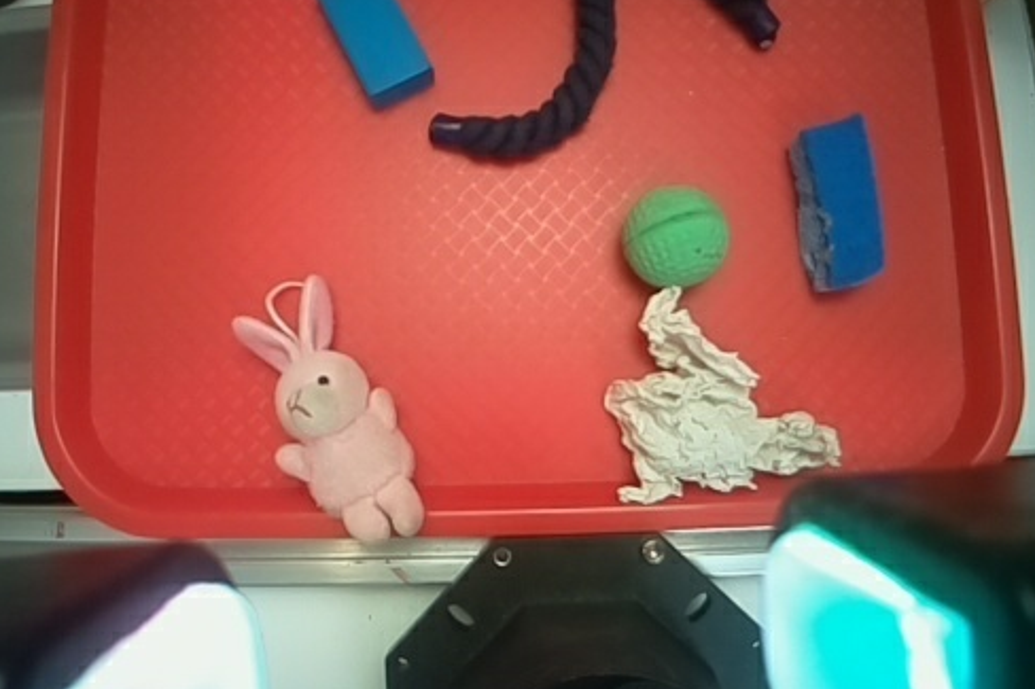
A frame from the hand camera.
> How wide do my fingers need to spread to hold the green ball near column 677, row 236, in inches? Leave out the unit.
1.6
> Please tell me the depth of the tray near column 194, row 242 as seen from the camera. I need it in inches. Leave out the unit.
11.2
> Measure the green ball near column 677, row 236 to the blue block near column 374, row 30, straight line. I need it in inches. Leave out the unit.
5.9
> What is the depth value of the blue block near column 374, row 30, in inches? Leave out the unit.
11.2
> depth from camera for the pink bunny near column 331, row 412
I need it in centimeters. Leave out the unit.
25.0
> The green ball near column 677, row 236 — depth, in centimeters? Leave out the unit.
26.0
